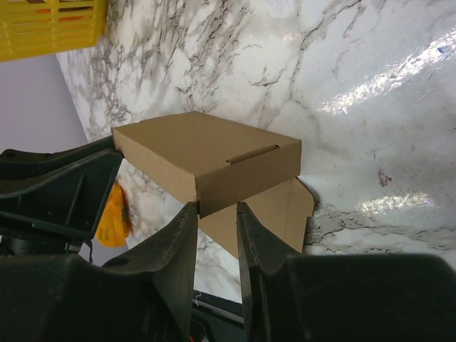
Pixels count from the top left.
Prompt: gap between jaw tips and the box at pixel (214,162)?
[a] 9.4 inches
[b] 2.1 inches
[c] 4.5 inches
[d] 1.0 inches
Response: [d]

